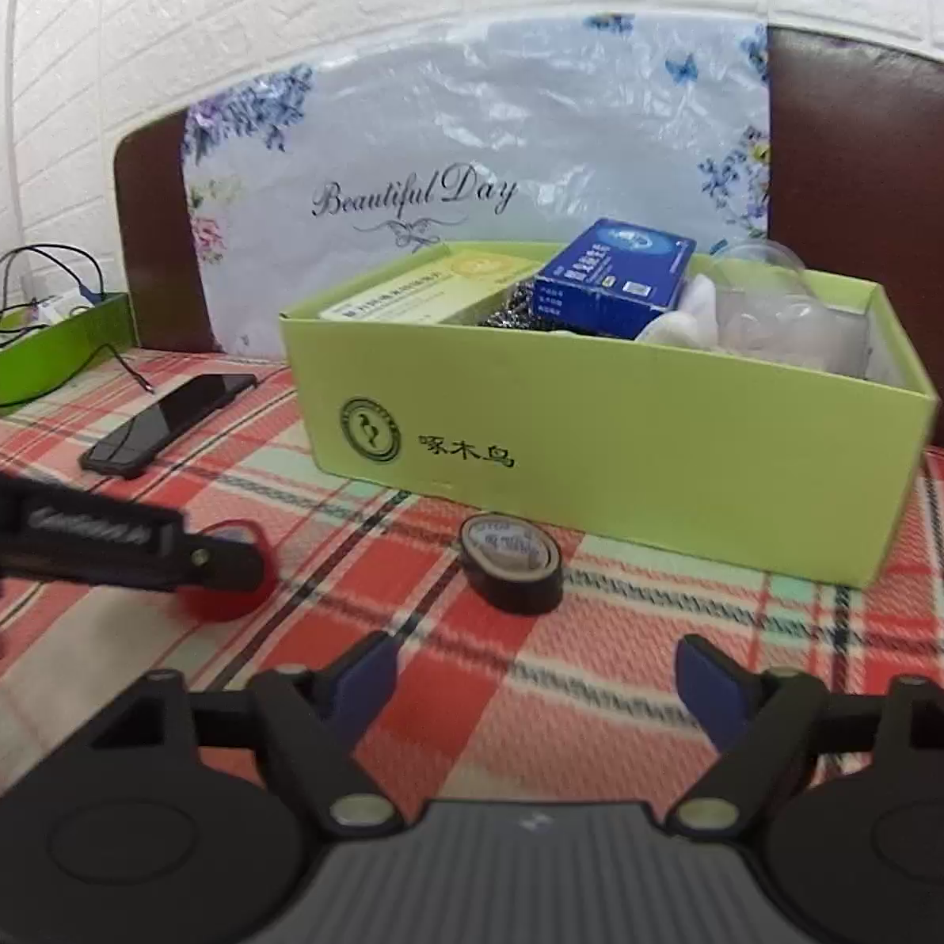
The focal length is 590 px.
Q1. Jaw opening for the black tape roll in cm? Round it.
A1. 4 cm

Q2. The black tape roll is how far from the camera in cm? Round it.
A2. 21 cm

